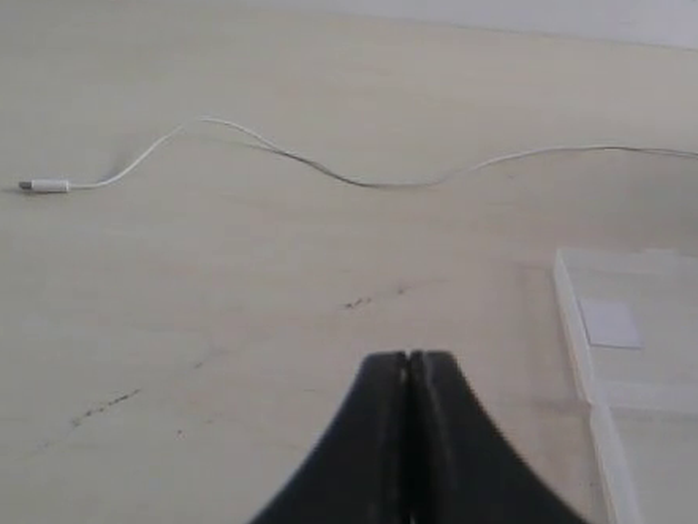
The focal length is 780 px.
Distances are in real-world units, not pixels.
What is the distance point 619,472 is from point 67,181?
333mm

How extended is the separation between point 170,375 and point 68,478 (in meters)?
0.058

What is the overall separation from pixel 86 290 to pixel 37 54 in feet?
0.901

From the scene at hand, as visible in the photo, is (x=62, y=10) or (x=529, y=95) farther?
(x=62, y=10)

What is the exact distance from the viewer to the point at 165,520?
0.987 feet

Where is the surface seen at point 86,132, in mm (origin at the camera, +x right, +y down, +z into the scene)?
(-166, -83, 504)

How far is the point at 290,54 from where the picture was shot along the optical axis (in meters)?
0.612

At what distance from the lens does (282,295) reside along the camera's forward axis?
15.58 inches

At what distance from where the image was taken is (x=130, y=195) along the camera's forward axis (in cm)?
45.4

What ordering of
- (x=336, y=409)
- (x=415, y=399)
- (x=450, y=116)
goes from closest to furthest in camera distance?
(x=415, y=399)
(x=336, y=409)
(x=450, y=116)

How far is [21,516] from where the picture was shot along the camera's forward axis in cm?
30.0

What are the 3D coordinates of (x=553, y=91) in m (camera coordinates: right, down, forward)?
(0.158, -0.133, 0.589)

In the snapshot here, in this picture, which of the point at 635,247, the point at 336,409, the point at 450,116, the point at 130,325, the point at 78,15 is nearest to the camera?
the point at 336,409

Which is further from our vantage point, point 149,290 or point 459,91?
point 459,91

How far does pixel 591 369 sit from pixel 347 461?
30.2cm

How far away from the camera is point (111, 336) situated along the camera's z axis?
36.9 cm

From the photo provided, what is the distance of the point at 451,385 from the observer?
0.104m

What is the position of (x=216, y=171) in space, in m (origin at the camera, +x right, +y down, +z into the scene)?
(-0.081, -0.055, 0.479)

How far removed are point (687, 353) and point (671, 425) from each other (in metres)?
0.049

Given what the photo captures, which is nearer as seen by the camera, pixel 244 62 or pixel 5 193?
pixel 5 193

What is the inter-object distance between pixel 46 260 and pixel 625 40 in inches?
20.06

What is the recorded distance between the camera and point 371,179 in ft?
1.574

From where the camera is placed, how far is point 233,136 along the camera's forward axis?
51.0cm
